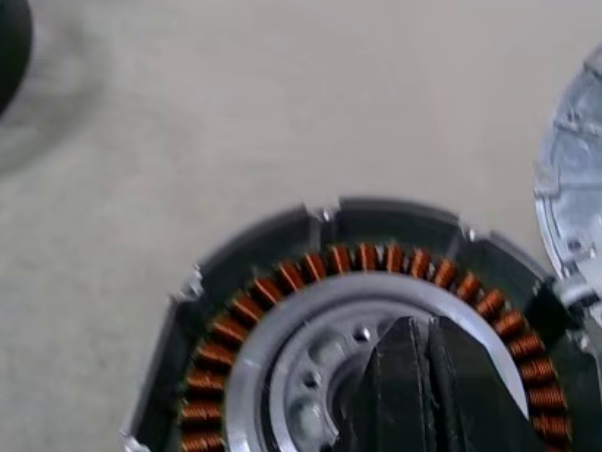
(1) distance the point at x=73, y=37 and the point at x=375, y=253
Measure in cm. Tell me briefly.
Solution: Close to 12.2 cm.
(2) Does the camera see the point at x=44, y=157 at a greater distance than the point at x=561, y=226? (Y/N)
Solution: Y.
(3) what is distance of the point at x=290, y=215 to the camera
Measure in cm. Tell me briefly.
Solution: 11.7 cm from the camera.
(4) What's the 3D distance the point at x=290, y=215 to the point at x=561, y=226 (cm)? Tell me briefly.
Solution: About 5.3 cm.
